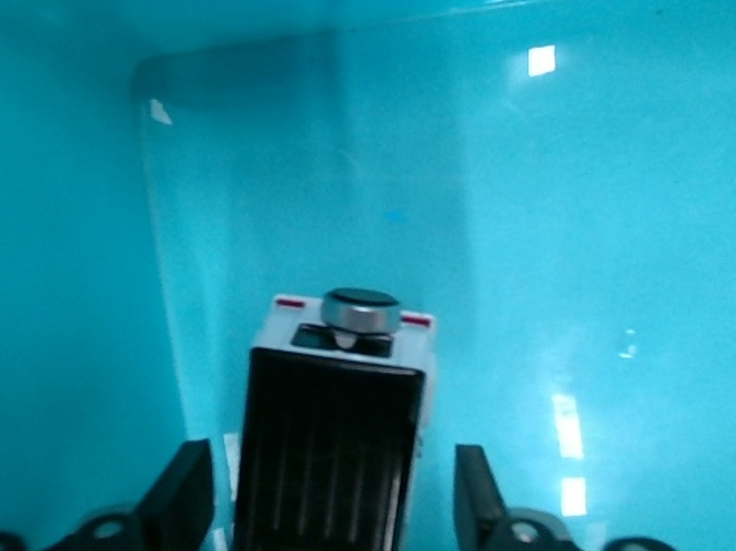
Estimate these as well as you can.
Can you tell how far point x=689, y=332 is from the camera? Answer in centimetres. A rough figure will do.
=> about 19 centimetres
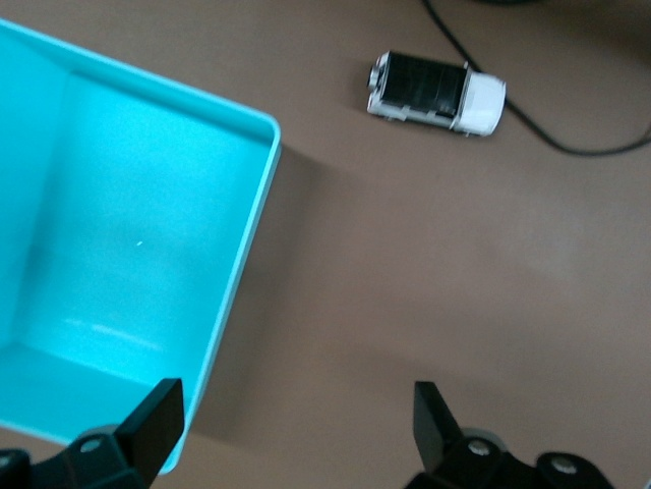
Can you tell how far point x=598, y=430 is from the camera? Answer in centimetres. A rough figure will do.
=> about 42 centimetres
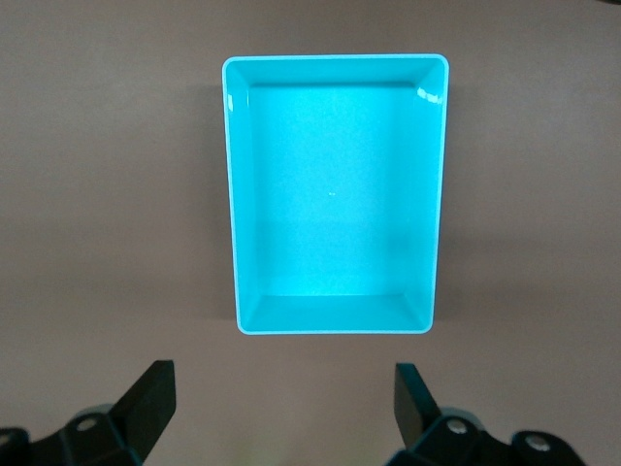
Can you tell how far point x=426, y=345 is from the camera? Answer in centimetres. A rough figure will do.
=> about 52 centimetres
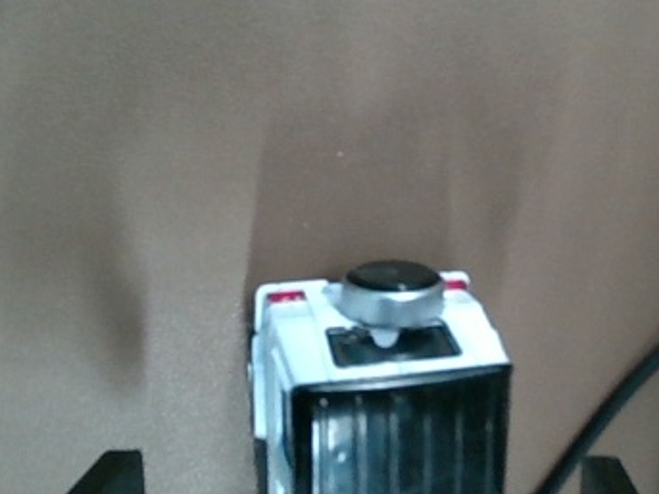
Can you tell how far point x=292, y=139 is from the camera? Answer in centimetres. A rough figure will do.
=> about 17 centimetres
